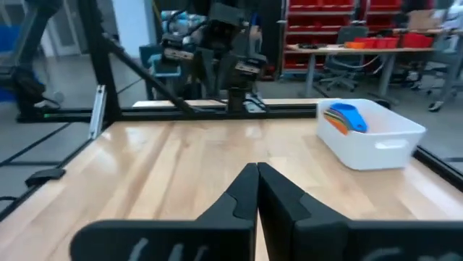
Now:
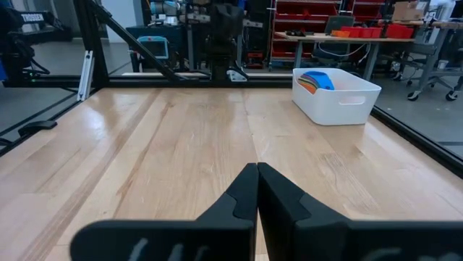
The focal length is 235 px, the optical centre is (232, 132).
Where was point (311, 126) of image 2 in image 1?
[343, 171]
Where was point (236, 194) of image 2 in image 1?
on the gripper
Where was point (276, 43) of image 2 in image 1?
[288, 55]
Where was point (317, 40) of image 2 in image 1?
[330, 52]
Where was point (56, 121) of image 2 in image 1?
[64, 168]
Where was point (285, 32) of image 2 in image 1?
[296, 45]
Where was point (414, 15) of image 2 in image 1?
[432, 24]
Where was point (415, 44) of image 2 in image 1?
[434, 53]
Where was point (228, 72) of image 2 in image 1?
[244, 103]
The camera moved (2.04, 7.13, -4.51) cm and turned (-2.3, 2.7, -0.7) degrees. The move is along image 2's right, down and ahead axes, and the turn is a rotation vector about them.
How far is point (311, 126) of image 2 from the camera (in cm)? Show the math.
Match in image 1: (343, 171)
Lens distortion: small
Corrected for the turn = (343, 171) rotated by (2.3, -2.7, 0.7) degrees = (329, 162)
Parallax in y = 162 − 126 = 36 px
Pixels from centre = 162 − 132 = 30 px
Depth = (focal length × move down − pixels from centre × move ahead) ÷ parallax = (235 × 7.13 − 30 × (-4.51)) ÷ 36 = (1675.55 − (-135.3)) ÷ 36 = 1810.85 ÷ 36 = 50.3 cm
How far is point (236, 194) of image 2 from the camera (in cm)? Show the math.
Match in image 1: it moves with the camera, so can't triangulate
Depth by eye ≈ 7.2 cm
